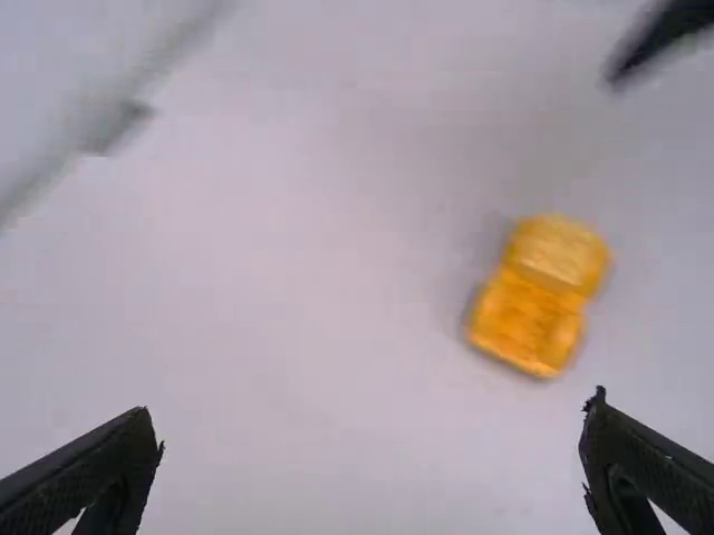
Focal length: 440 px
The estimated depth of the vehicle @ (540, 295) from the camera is 25.2 cm.
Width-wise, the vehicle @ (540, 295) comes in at 5.5 cm.
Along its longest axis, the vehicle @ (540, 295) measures 9.3 cm.
